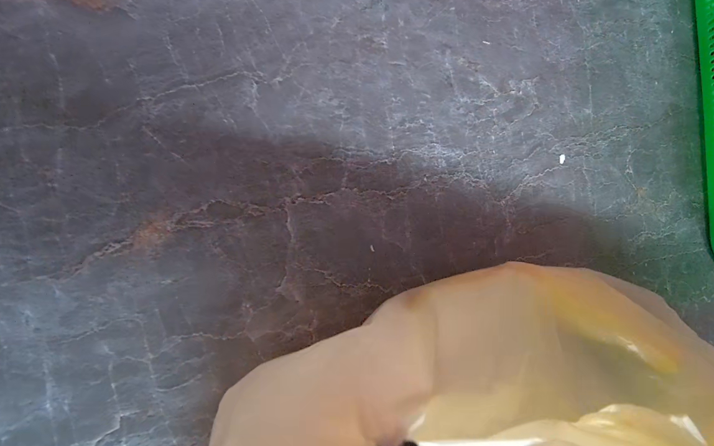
Check: the surface at x=482, y=144 nearer than 10 cm to camera? Answer yes or no.

No

Compute the depth of the surface at x=120, y=144 in camera coordinates. Give it in centimeters. A rough figure will do.

20

Is it the case that the surface at x=409, y=48 lies farther from the camera than the surface at x=232, y=305? Answer yes or no.

Yes

how far is the surface at x=446, y=86 from the surface at x=232, y=305 in real life
Give it in centimeters. A rough figure will do.

18

Find the distance between the surface at x=709, y=167 and the camera. Give it in centimeters. A rough figure will do.

37

How far is the surface at x=446, y=86 from where the picture was taken? Give it in centimeters. A rough figure will do.

27

How far does the camera sit from the surface at x=228, y=143? Give it in centimeters. A rough figure will do.

21

